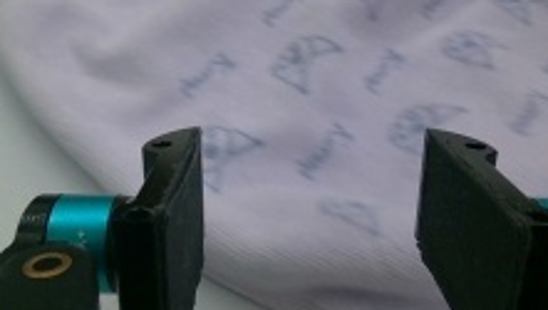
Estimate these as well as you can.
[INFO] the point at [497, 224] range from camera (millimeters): 80
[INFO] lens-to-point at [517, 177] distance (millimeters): 196
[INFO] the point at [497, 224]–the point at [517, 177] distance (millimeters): 128
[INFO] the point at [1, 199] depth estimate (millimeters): 183
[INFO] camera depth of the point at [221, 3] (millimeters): 244
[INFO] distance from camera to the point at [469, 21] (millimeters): 246
